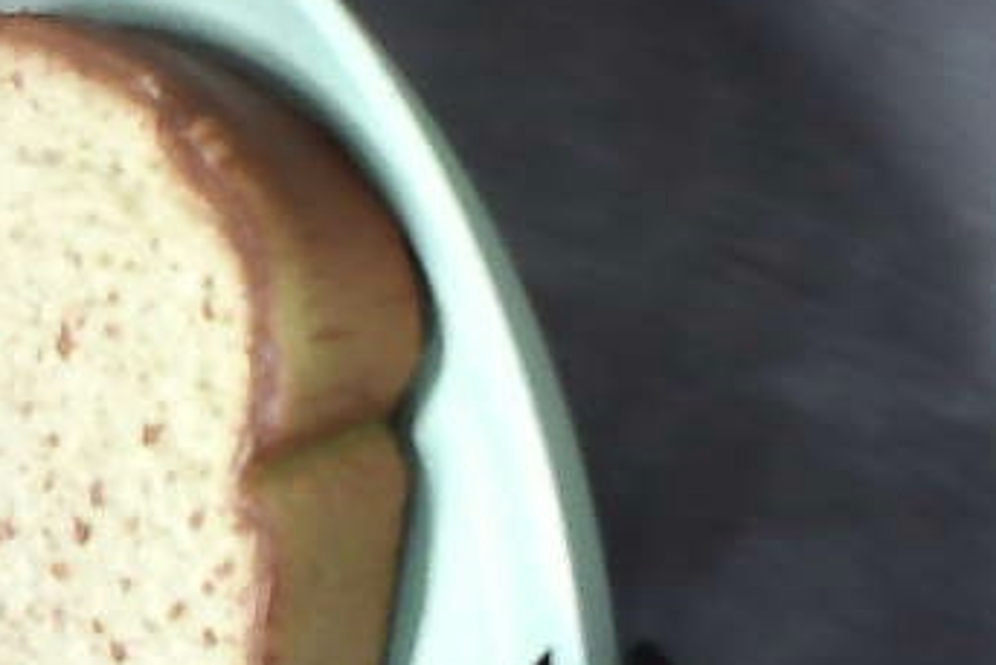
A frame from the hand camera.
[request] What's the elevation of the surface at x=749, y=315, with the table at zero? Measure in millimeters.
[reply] 0
